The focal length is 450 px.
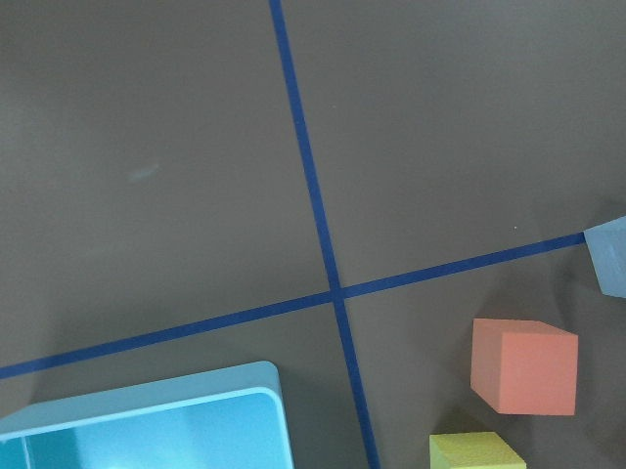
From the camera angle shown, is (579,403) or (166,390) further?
(579,403)

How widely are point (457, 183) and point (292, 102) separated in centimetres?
16.2

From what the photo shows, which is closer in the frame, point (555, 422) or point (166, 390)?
point (166, 390)

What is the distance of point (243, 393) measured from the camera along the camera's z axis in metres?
0.331

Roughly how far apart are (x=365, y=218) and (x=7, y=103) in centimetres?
33.0

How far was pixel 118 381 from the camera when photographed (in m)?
0.399

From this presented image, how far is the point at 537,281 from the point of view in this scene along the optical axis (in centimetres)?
40.6

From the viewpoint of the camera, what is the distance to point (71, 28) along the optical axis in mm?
396

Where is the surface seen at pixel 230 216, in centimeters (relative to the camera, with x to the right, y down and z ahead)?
(-7.3, -1.8, 39.9)

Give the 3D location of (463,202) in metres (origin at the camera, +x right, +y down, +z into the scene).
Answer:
(0.134, -0.030, 0.404)

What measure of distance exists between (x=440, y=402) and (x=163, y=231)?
288 millimetres

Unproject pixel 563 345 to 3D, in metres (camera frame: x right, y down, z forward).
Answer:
(0.188, 0.082, 0.340)

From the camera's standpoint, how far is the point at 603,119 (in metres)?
0.407

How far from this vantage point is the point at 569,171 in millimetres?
406

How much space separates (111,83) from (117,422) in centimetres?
29.6

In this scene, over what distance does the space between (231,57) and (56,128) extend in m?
0.165

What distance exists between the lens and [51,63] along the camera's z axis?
396 millimetres

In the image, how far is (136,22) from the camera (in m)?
0.397

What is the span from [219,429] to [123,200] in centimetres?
21.7

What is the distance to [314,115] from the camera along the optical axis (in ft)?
1.316

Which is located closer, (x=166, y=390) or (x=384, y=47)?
(x=166, y=390)
